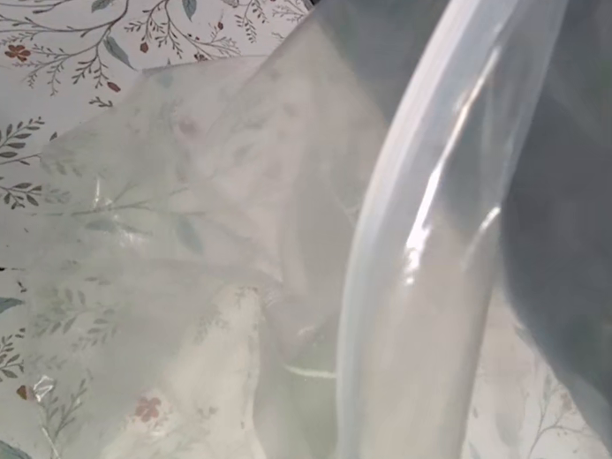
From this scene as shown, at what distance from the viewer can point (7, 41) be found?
1.392 ft

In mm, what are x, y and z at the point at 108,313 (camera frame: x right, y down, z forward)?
(-117, 45, 373)

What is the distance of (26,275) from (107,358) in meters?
0.065

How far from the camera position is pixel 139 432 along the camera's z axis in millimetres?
351

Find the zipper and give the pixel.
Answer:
[351, 296]

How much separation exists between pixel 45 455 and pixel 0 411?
0.031 metres

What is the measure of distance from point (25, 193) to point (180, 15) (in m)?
0.220

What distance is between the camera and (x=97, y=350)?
361 mm

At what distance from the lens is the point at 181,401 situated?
36.7cm

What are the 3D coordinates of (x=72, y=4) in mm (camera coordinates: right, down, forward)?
(-182, -167, 468)

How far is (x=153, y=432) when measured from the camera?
354 millimetres

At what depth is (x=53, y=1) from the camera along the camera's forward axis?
1.509 ft

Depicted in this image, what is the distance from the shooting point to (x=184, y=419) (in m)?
0.363

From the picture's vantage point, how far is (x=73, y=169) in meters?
0.404
